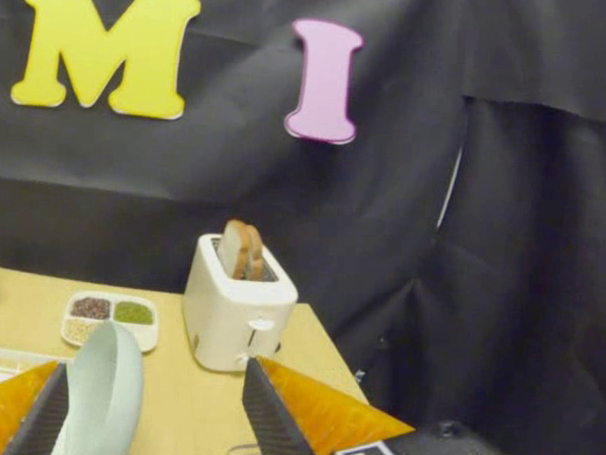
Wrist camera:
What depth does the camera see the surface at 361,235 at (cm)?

~90.5cm

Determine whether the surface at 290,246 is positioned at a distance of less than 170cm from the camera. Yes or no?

Yes

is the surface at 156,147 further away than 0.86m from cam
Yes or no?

No

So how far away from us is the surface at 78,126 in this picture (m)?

~0.583m

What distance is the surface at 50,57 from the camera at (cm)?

~51.0cm

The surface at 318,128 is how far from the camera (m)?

~0.769m

